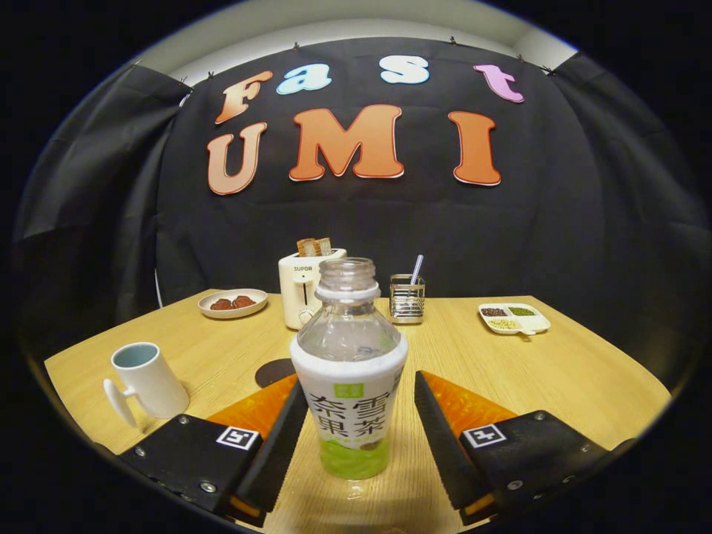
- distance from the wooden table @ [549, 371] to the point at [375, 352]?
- 331 millimeters
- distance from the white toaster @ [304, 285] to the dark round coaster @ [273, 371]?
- 173 millimeters
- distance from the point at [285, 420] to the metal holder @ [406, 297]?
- 411 millimeters
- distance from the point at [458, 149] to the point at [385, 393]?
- 710 millimeters
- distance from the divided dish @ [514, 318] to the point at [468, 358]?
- 196 millimeters
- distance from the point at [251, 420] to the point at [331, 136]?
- 755 millimeters
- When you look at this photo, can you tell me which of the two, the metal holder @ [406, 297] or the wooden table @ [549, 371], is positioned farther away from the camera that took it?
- My answer is the metal holder.
